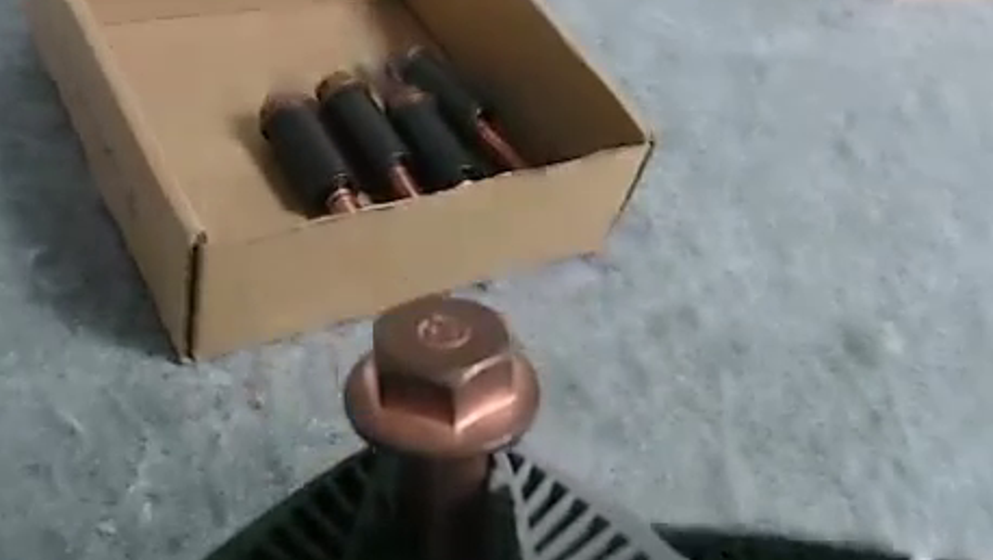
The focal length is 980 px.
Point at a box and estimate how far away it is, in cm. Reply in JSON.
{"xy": [413, 261], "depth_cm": 28.8}
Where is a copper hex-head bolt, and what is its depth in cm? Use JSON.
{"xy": [439, 376], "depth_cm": 10.0}
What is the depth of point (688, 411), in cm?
30.0
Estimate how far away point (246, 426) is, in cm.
26.2
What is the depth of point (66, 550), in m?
0.229
